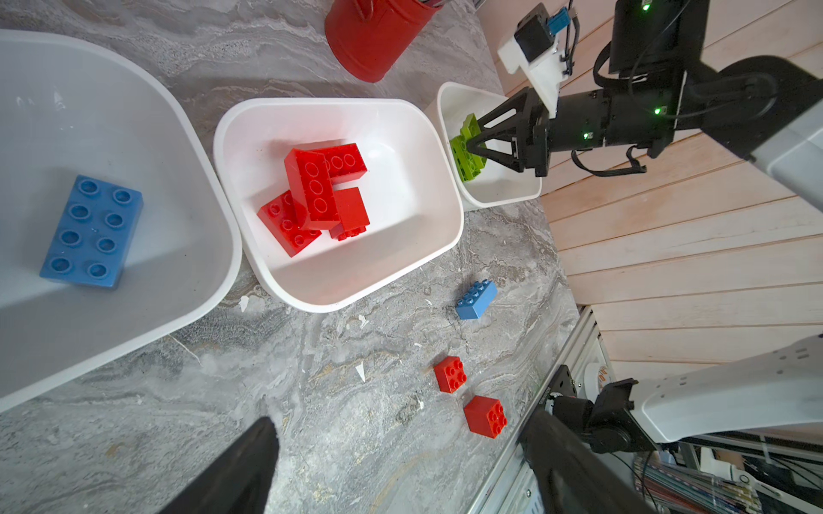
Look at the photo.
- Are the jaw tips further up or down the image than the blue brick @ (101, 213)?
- down
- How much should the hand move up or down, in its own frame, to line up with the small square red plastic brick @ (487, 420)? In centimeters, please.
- down: 23.3 cm
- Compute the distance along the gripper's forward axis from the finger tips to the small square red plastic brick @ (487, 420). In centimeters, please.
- around 17.1 cm
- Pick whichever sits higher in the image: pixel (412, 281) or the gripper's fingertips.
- pixel (412, 281)
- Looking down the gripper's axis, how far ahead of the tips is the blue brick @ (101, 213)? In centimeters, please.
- around 11.7 cm
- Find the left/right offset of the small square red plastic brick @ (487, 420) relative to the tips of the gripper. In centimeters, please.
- right: 10.2 cm
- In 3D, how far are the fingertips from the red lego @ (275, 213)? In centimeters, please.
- around 21.4 cm
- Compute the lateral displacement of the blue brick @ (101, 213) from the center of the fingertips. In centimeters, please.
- left: 19.4 cm
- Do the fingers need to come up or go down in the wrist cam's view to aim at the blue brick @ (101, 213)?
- up
